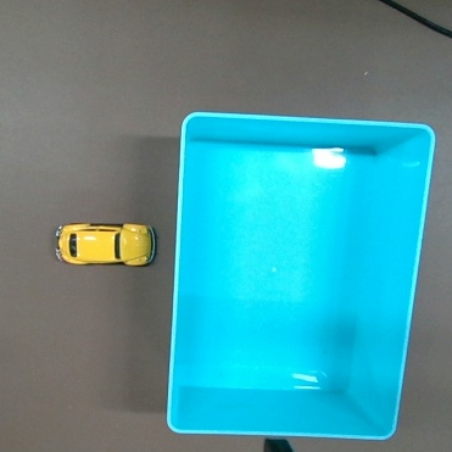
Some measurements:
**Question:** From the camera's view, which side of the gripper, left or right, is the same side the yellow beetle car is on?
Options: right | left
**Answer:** left

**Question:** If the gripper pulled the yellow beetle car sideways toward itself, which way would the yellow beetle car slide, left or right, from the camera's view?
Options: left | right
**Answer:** right

